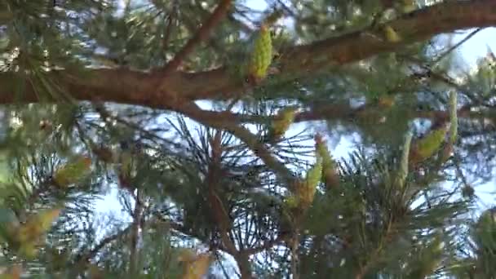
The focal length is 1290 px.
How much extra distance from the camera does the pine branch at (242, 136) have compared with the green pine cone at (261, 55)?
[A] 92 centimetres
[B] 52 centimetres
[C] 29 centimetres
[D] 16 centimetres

[D] 16 centimetres

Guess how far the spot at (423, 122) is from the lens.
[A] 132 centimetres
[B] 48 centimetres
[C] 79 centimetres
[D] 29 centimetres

[A] 132 centimetres

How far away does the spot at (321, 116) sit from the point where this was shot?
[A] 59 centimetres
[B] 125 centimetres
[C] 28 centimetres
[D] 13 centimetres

[B] 125 centimetres

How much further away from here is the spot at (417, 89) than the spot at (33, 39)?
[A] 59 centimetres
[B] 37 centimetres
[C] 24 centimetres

[B] 37 centimetres

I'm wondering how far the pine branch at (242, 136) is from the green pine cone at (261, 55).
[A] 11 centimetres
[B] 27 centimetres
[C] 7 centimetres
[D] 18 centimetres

[D] 18 centimetres

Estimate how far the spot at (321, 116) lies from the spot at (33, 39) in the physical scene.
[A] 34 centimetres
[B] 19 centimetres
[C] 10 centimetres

[A] 34 centimetres

